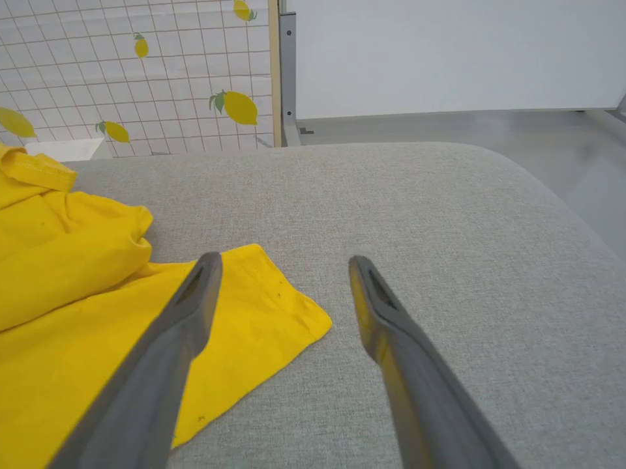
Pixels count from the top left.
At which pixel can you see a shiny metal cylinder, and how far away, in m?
Not visible
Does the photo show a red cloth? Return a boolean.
False
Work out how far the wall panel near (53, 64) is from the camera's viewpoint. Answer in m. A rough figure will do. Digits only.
0.64
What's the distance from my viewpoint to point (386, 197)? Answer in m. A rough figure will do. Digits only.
0.33
